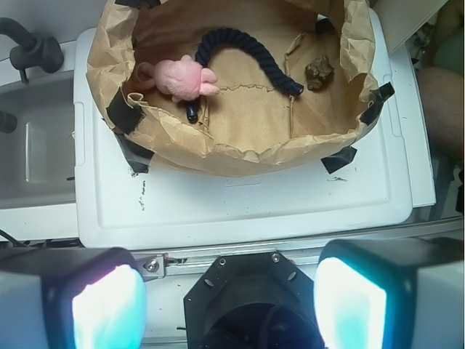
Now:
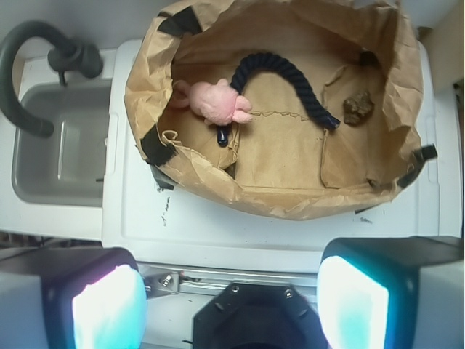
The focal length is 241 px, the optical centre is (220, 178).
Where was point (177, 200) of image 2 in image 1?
[153, 182]
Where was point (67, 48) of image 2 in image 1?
[28, 41]
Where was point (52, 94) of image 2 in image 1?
[14, 92]
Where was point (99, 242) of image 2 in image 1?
[78, 238]
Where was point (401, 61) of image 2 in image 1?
[351, 15]
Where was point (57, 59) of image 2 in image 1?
[18, 56]
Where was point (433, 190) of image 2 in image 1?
[399, 143]
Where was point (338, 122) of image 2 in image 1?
[301, 87]
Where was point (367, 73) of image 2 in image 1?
[323, 39]
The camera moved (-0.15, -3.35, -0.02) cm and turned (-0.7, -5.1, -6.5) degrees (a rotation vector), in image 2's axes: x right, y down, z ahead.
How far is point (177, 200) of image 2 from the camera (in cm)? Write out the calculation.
Same point in image 1: (153, 182)
Lens distortion: small
With the camera's turn undone = (153, 182) rotated by (0.7, 5.1, 6.5) degrees = (176, 173)
Disparity in y = 173 - 200 = -27 px
Pixels from centre = 173 - 178 = -5 px
Depth = (focal length * move down - pixels from centre * move ahead) / disparity = (241 * (-3.35) - (-5) * (-0.02)) / (-27) = (-807.35 - 0.1) / (-27) = -807.45 / (-27) = 29.9 cm
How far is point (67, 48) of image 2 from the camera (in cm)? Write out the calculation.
Same point in image 1: (28, 41)
Lens distortion: too large to triangulate
Estimated depth ≈ 29.5 cm
